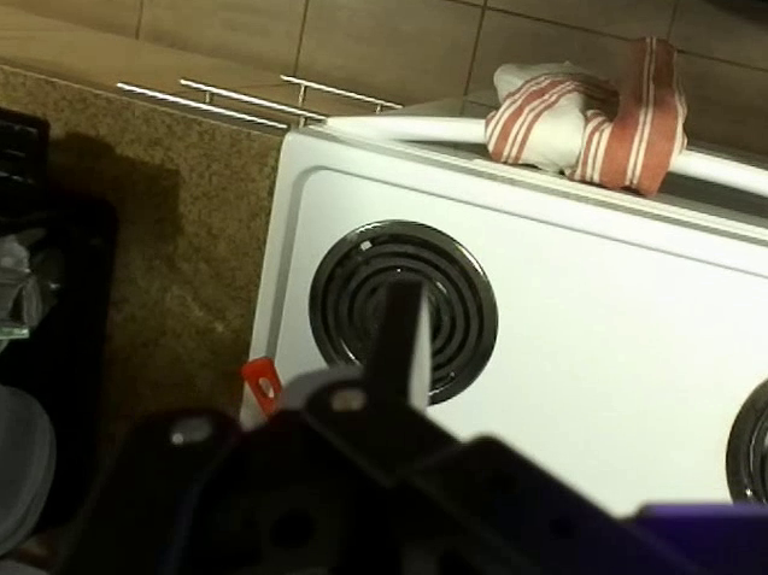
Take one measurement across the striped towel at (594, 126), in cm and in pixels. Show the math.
Actual span ≈ 20.2 cm
Edge pixels: (489, 147), (686, 109)
Apparent span = √((686 - 489)² + (147 - 109)²) = 201 px
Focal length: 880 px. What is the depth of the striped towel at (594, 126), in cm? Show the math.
Depth = focal length · actual span / apparent span = 880 · 20.2 / 201 = 88.4 cm
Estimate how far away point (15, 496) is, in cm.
85.9
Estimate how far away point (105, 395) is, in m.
0.97
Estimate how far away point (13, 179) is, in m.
0.83
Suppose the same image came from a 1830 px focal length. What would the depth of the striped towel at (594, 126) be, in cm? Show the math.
Depth = focal length · actual span / apparent span = 1830 · 20.2 / 201 = 183.9 cm
